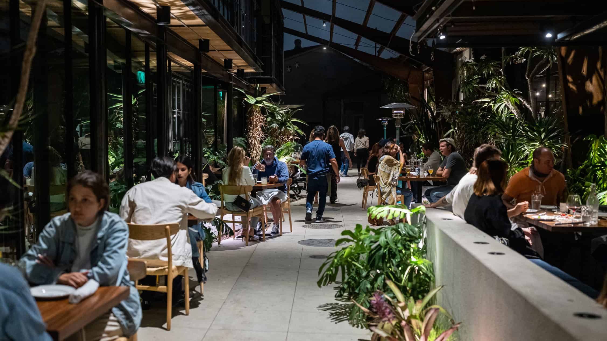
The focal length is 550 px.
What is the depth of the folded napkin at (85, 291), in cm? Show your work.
Endpoints: (69, 302), (97, 282)
True size ≈ 16.7 cm
Size in pixels = √((97 - 69)² + (302 - 282)²) = 34 px
Depth = focal length · true size / size in pixels = 550 · 16.7 / 34 = 270.1 cm
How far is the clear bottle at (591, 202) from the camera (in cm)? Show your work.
Endpoints: (591, 183), (589, 225)
True size ≈ 35.2 cm
Size in pixels = √((591 - 589)² + (225 - 183)²) = 42 px
Depth = focal length · true size / size in pixels = 550 · 35.2 / 42 = 461.0 cm
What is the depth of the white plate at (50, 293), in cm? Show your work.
Endpoints: (30, 293), (75, 290)
True size ≈ 21.1 cm
Size in pixels = √((75 - 30)² + (293 - 290)²) = 45 px
Depth = focal length · true size / size in pixels = 550 · 21.1 / 45 = 257.9 cm
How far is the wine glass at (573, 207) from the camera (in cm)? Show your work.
Endpoints: (574, 194), (574, 218)
True size ≈ 21.7 cm
Size in pixels = 218 - 194 = 24 px
Depth = focal length · true size / size in pixels = 550 · 21.7 / 24 = 497.3 cm
